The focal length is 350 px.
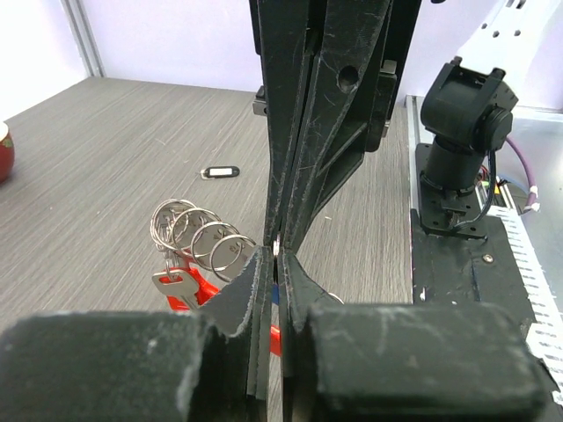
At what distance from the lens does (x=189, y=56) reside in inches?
29.52

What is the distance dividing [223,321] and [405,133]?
0.574 meters

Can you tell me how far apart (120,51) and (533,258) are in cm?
87.6

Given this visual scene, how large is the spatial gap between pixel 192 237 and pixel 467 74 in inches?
13.76

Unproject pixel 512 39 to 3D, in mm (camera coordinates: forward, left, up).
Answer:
(332, -224, 169)

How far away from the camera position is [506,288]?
12.99 inches

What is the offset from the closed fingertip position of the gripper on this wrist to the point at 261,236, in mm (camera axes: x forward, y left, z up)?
(239, 20, -9)

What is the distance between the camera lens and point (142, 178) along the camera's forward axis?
47.7 centimetres

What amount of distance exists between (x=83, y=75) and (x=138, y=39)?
17.6 centimetres

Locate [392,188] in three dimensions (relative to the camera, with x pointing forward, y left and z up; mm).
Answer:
(458, -147, 32)

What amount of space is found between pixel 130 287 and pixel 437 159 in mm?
375

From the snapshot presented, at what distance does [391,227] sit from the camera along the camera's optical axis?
40.0 centimetres

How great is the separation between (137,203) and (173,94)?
36.3 cm

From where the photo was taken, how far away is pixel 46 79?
72.2 cm

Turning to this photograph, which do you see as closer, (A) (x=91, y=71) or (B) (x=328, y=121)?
(B) (x=328, y=121)

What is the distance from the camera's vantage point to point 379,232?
0.394m

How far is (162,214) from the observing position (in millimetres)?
154

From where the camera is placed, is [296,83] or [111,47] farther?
[111,47]

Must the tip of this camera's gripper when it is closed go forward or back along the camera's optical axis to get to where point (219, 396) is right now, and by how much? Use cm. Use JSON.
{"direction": "back", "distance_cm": 9.8}

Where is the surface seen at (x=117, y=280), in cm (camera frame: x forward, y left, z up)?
(34.1, 16.4, -6.8)

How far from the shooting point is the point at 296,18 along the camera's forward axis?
5.18 inches

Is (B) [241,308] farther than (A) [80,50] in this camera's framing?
No

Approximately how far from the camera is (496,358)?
31mm

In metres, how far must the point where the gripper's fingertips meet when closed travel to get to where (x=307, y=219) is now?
0.023

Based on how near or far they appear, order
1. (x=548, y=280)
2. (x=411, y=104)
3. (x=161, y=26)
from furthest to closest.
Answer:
(x=161, y=26) → (x=411, y=104) → (x=548, y=280)

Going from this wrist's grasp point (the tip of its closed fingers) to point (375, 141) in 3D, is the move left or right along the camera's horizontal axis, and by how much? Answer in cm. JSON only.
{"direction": "right", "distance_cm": 5.5}

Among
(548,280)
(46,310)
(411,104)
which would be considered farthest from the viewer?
(411,104)
